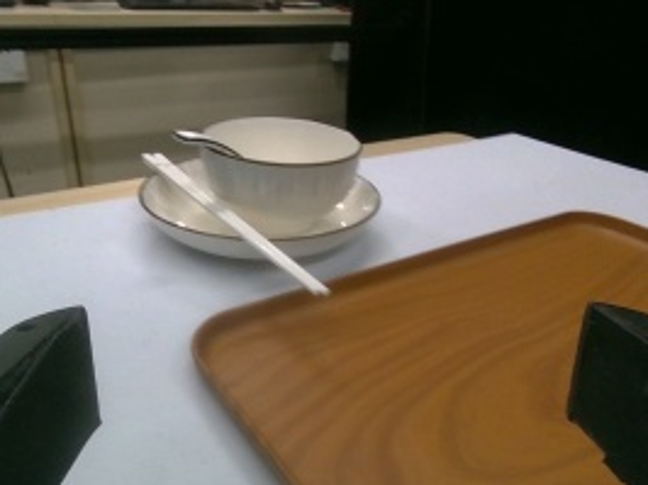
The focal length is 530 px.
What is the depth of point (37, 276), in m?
0.339
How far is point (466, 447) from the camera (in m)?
0.227
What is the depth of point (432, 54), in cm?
131.9
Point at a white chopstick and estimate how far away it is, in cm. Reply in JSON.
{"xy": [286, 264], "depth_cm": 29.7}
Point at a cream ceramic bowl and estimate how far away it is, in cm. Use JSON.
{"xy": [288, 179], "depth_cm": 33.6}
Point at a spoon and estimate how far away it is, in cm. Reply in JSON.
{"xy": [188, 137], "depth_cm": 32.5}
